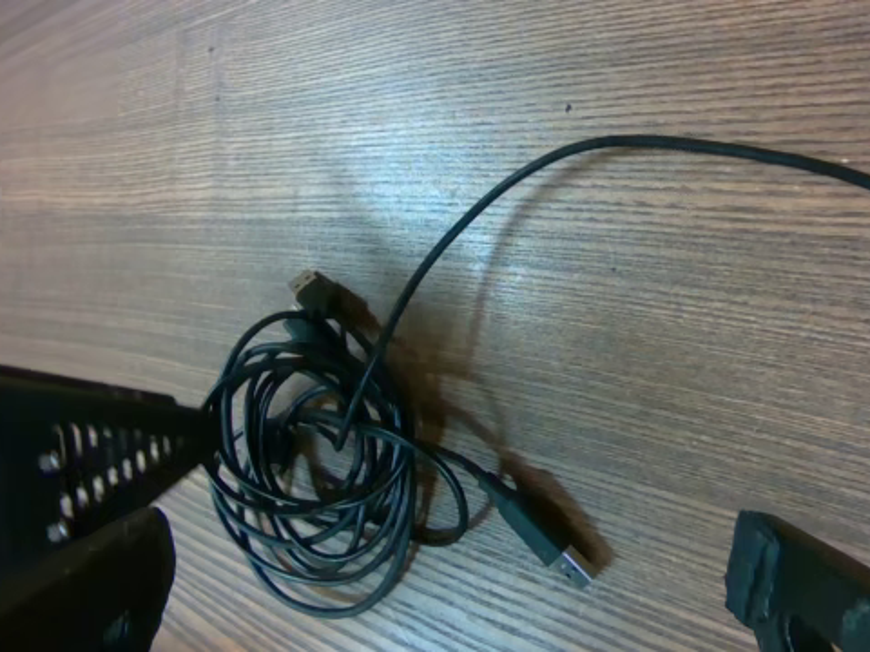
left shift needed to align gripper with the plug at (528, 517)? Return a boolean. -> false
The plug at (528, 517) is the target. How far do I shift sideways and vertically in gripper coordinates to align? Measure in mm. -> 23 to the right, 71 down
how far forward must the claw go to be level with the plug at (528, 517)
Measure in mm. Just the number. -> 82
